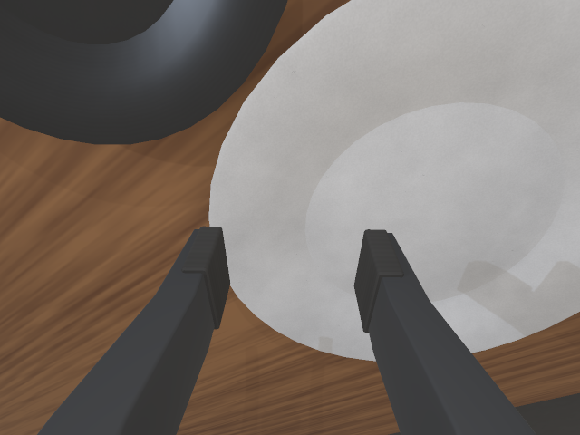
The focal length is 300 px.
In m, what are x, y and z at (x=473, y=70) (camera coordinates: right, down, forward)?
(0.075, -0.060, 0.122)

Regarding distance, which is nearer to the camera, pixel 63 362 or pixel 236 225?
pixel 236 225

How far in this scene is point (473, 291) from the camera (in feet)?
0.677

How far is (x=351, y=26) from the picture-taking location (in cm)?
10.7

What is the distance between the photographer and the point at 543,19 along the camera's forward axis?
0.107 metres

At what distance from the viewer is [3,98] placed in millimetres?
125

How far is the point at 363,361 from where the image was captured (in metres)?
0.271

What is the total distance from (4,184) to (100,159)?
6.4cm

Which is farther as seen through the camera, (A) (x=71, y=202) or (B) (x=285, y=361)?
(B) (x=285, y=361)

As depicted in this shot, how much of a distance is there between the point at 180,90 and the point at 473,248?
0.185m

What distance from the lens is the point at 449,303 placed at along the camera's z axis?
21.3 centimetres

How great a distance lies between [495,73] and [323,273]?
13.8 cm

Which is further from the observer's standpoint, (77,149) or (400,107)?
(77,149)

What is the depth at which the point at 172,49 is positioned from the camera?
12.0cm

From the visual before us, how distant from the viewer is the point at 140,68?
124 mm

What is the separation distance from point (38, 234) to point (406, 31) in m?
0.233

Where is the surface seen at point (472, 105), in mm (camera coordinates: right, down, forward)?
(83, -51, 135)
